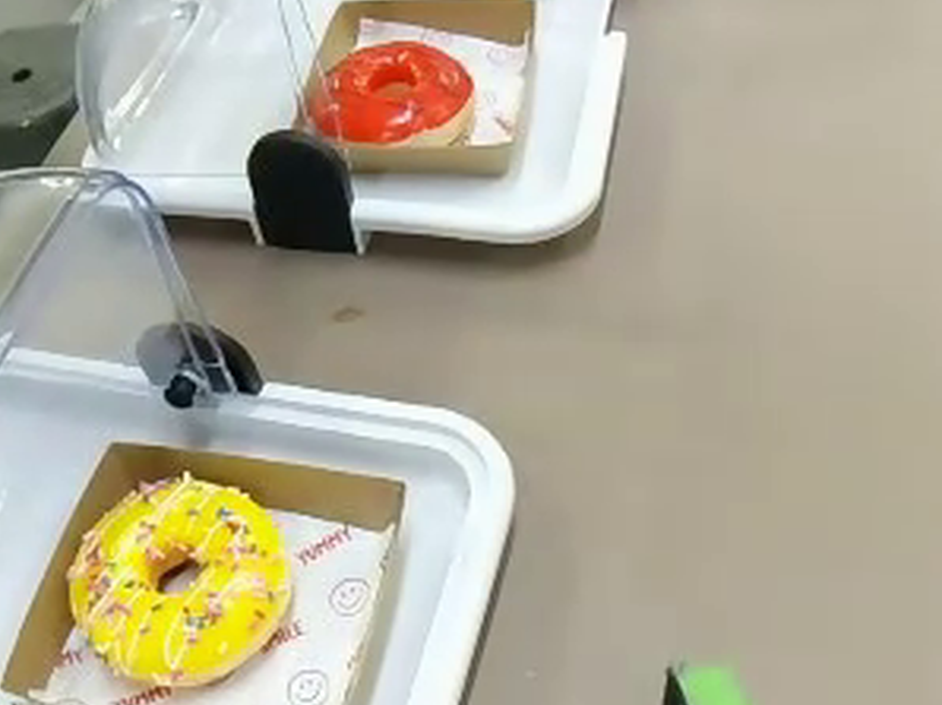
Query: Judging by the image, which way, down or up, should the red donut near <403, 90> go to reach the yellow donut near <200, 633>?
Result: Down
Query: Compared with 4 cm, is the red donut near <403, 90> wider?
Result: Yes
Query: which direction in depth does the yellow donut near <200, 633> travel to get to the red donut near <403, 90>: farther from the camera or closer to it?
Result: Farther
Query: Toward the yellow donut near <200, 633>: must the red donut near <403, 90> shift left or right in the frame?
Result: Left
Query: Would the yellow donut near <200, 633> be too wide for fingers opened to 6.6 cm?
Result: Yes
